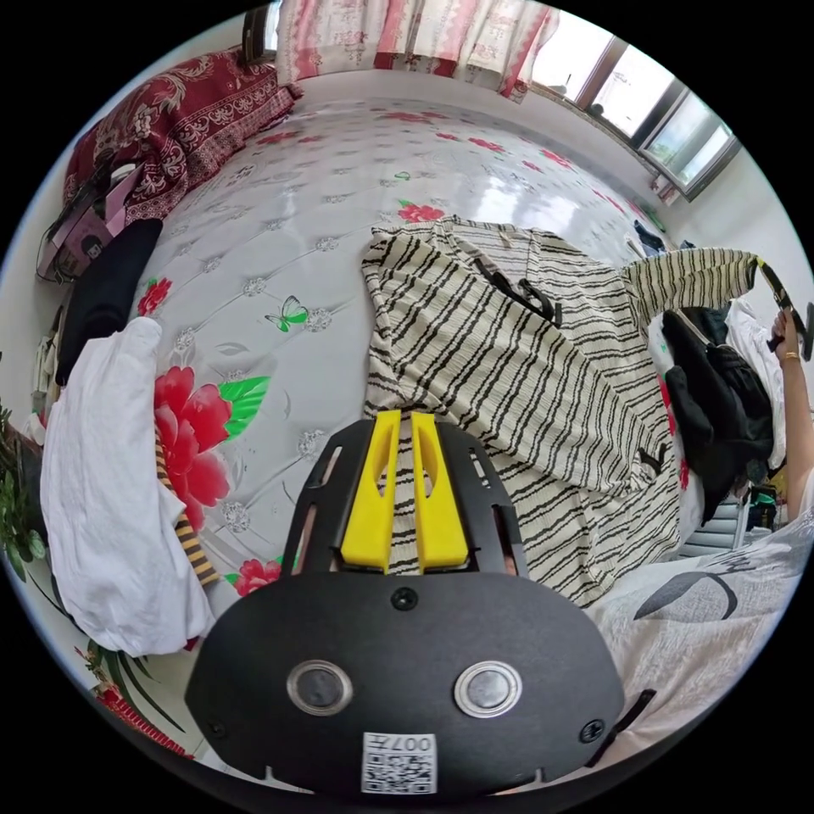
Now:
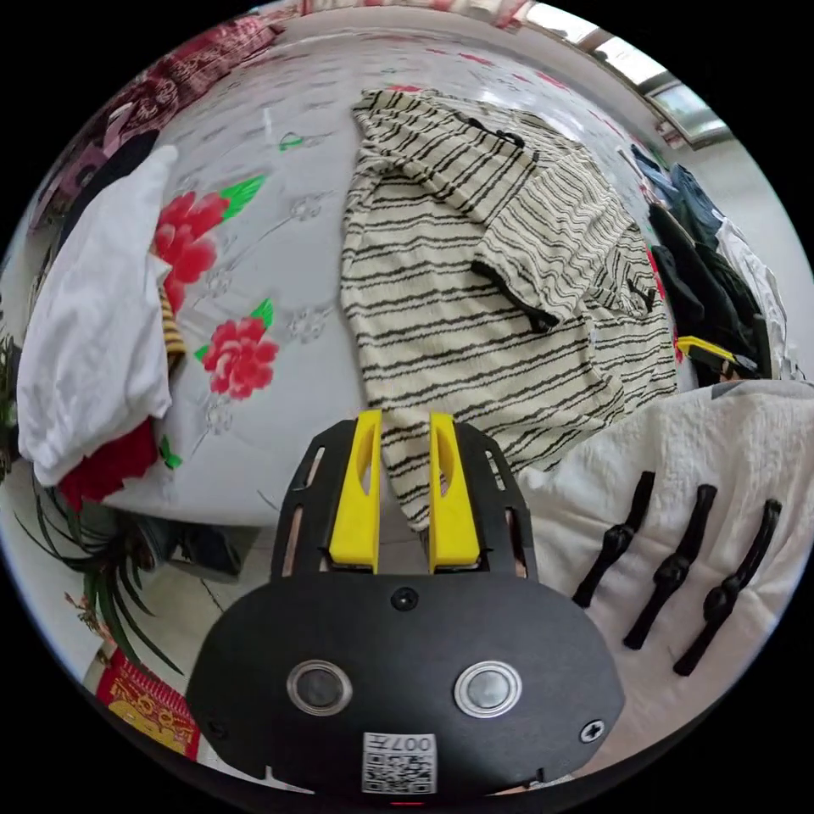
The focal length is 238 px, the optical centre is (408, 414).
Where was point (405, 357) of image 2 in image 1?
hidden
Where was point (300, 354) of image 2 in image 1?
hidden
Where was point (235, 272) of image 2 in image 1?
[253, 512]
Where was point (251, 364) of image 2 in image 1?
hidden
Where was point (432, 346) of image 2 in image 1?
hidden
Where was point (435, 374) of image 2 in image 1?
hidden
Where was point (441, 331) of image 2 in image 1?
hidden
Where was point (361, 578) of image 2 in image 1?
on the gripper
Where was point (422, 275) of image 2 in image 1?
hidden
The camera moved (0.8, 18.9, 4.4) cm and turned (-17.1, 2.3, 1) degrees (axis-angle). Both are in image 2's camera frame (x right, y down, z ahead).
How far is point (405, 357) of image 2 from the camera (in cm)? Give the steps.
In image 1: hidden, so can't triangulate
Depth by eye ~ 21.9 cm
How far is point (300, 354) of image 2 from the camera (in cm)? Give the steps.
In image 1: hidden, so can't triangulate
Depth by eye ~ 20.2 cm
